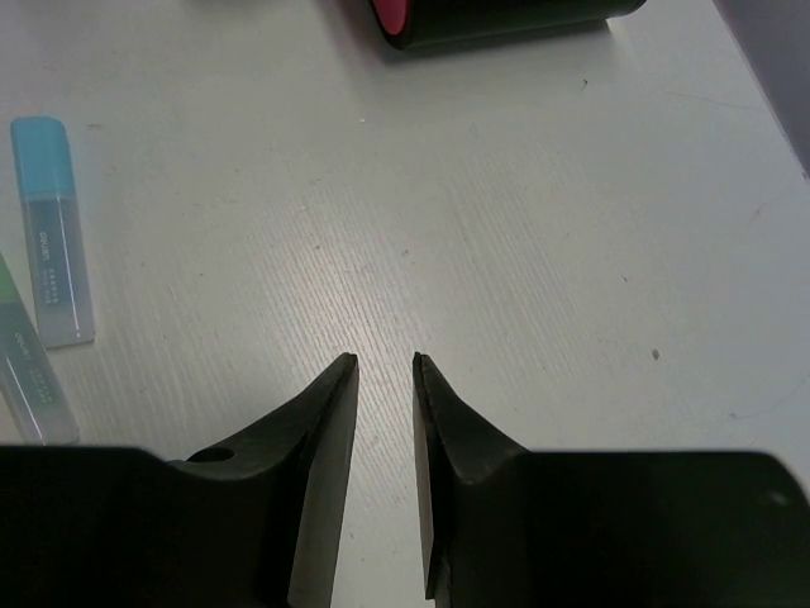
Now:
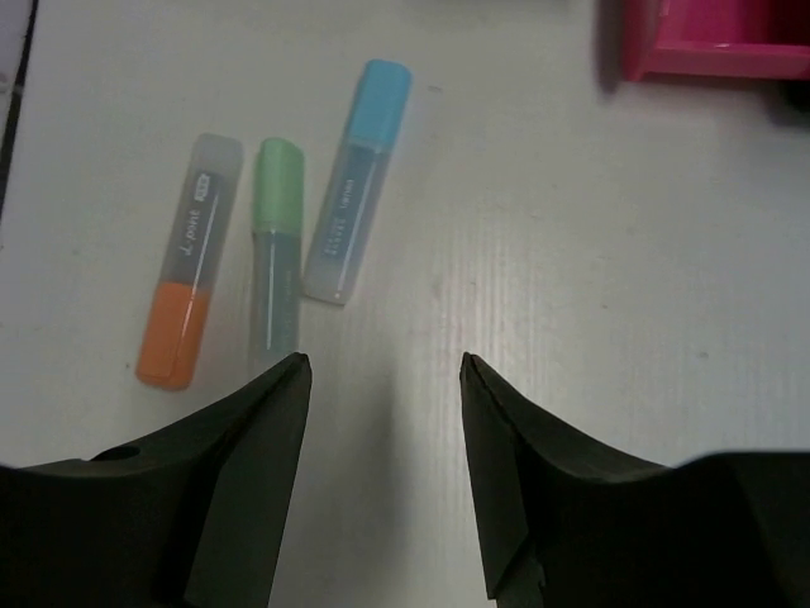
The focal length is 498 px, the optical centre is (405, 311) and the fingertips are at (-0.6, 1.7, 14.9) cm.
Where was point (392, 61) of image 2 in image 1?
[36, 115]
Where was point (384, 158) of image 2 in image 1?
[69, 202]
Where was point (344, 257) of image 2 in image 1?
[70, 300]
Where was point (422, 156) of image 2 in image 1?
[108, 188]
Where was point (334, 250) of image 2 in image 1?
[55, 298]
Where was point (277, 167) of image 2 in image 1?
out of view
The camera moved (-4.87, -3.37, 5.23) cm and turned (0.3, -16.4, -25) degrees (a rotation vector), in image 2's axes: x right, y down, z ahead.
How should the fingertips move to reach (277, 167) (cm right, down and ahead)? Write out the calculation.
In image 1: out of view, so can't triangulate
Depth by eye ≈ 22.6 cm
Right of the camera = (x - centre x) × depth / focal length = (277 - 405) × 22.6 / 498 = -5.8 cm
Down from the camera = (y - centre y) × depth / focal length = (167 - 311) × 22.6 / 498 = -6.5 cm
From the fingertips = (right, down, depth) - fingertips = (-5.8, -6.5, 22.6) - (-0.6, 1.7, 14.9) = (-5.2, -8.2, 7.7) cm
Would closing now pinch that exact spot? no
